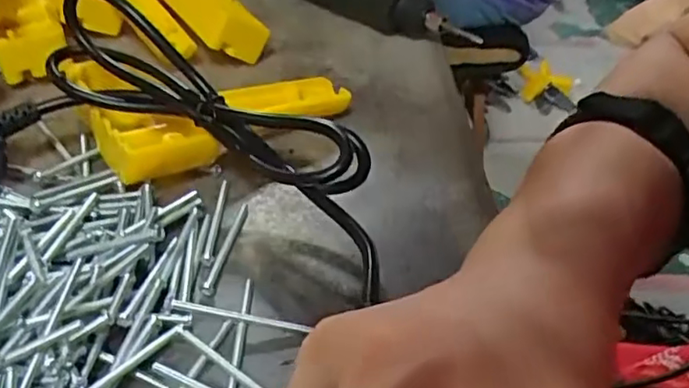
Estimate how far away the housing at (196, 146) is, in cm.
34.6
